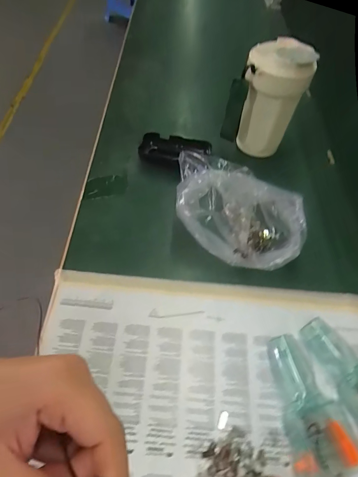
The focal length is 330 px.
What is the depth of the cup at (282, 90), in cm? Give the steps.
Edges: (294, 38), (240, 150)
Real size ≈ 18.9 cm
Apparent size = √((294 − 240)² + (150 − 38)²) = 124 px
Depth = focal length × real size ÷ apparent size = 330 × 18.9 ÷ 124 = 50.3 cm
